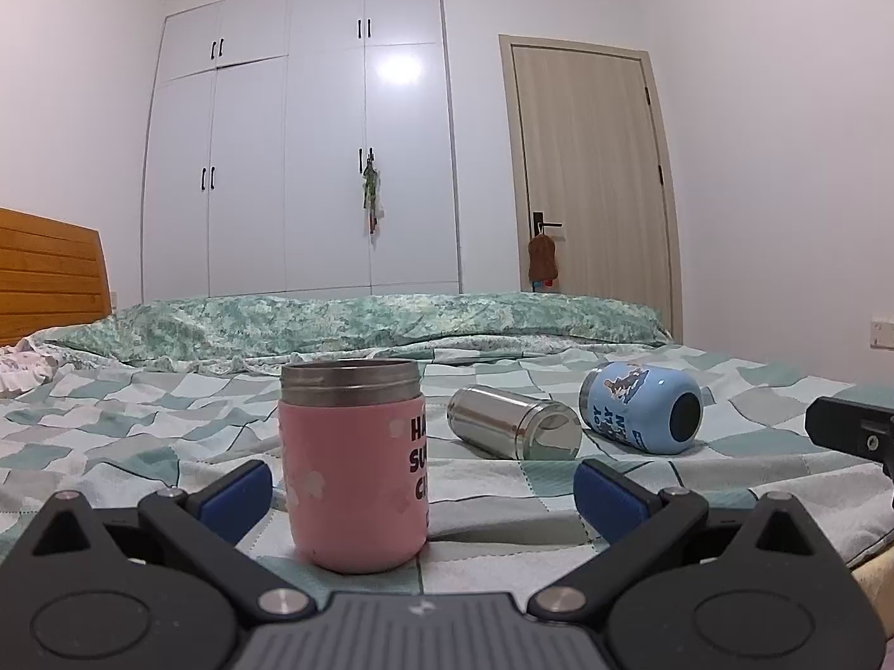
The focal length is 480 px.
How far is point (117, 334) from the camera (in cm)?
114.4
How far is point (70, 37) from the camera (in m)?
1.311
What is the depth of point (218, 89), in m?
2.142
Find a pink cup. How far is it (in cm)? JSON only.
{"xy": [350, 420], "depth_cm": 22.3}
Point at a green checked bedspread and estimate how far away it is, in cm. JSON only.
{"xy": [117, 431], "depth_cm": 52.3}
